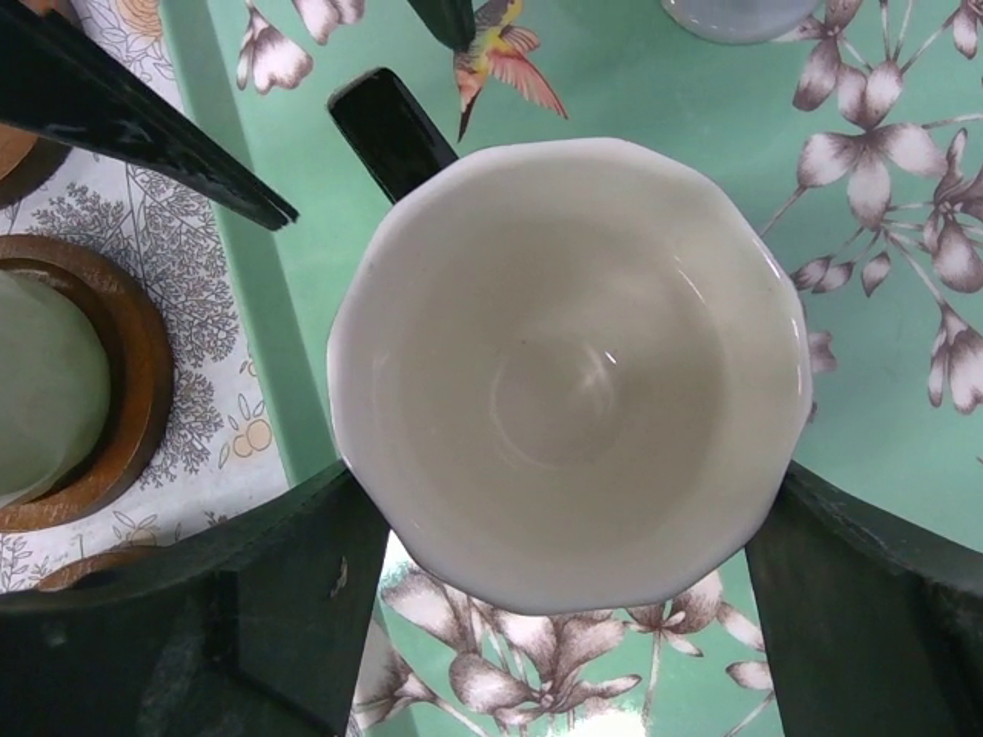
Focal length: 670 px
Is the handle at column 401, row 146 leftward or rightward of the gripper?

In the photo, the handle at column 401, row 146 is found to the left of the gripper.

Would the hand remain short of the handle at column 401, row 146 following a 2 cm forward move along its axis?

yes

